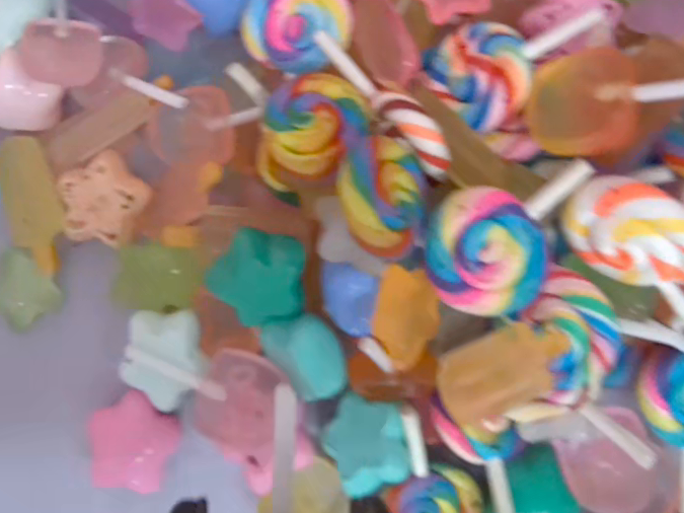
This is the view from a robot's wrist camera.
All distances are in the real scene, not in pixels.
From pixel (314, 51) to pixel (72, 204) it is 7.1 centimeters.
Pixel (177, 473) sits 18.3 centimeters from the camera.
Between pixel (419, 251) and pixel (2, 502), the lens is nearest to pixel (419, 251).
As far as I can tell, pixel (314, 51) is 16.3 centimeters from the camera.
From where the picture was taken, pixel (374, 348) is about 15.4 centimeters away.
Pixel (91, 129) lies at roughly 16.6 centimeters from the camera.
